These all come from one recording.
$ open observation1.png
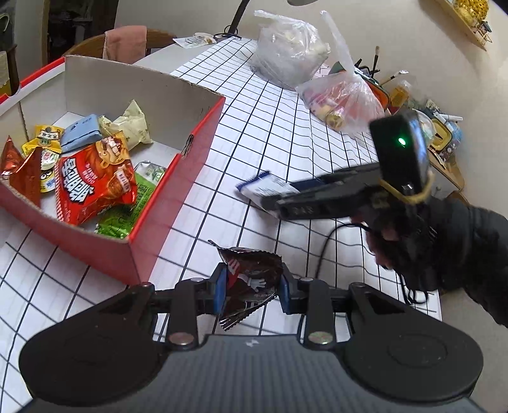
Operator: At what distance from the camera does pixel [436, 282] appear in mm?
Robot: Depth: 176 mm.
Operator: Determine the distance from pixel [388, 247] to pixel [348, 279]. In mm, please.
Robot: I'd say 115 mm.
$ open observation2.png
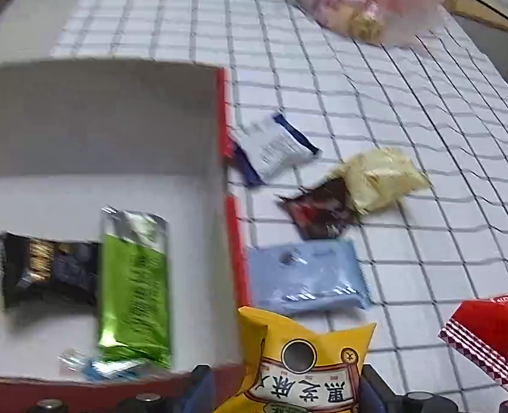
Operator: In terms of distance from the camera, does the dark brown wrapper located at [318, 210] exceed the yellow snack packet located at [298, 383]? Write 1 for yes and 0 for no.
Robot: 1
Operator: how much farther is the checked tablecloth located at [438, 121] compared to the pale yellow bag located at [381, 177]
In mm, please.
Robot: The checked tablecloth located at [438, 121] is farther by 151 mm.
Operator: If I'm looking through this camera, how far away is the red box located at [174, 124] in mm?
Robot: 331 mm from the camera.
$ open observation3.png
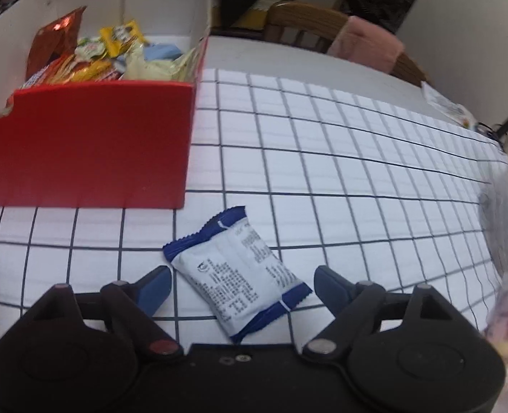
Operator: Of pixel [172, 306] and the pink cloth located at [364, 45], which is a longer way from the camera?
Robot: The farther one is the pink cloth located at [364, 45].
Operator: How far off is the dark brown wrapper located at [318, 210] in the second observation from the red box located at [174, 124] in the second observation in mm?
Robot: 128 mm or so.
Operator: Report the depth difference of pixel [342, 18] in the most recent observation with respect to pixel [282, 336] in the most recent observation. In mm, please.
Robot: By about 333 mm.
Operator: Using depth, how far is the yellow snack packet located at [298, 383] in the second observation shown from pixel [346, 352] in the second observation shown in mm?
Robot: Looks like 19 mm.
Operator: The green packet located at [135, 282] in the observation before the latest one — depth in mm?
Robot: About 273 mm from the camera.
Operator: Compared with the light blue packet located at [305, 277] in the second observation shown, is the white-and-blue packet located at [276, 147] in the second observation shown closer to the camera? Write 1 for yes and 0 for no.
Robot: 0
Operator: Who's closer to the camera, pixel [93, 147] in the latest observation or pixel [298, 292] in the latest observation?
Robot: Pretty sure it's pixel [93, 147] in the latest observation.
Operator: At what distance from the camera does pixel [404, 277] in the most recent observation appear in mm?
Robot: Close to 216 mm.
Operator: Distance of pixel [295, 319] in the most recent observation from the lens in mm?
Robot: The camera is 176 mm from pixel [295, 319] in the most recent observation.
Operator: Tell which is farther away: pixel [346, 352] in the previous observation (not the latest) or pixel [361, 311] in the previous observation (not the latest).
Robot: Pixel [361, 311] in the previous observation (not the latest) is further.
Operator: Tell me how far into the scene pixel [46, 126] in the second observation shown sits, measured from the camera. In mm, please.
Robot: Around 316 mm.
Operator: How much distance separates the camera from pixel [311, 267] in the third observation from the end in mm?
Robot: Pixel [311, 267] in the third observation from the end sits about 296 mm away.
